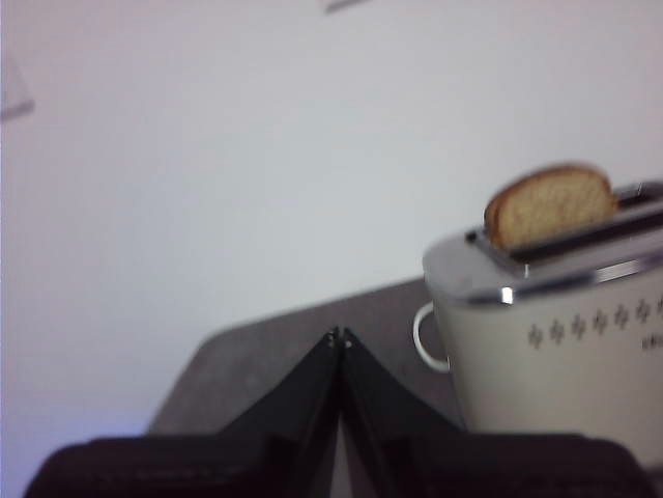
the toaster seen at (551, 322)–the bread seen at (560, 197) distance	0.128m.
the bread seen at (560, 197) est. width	0.053m.
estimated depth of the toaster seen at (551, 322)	0.302m.
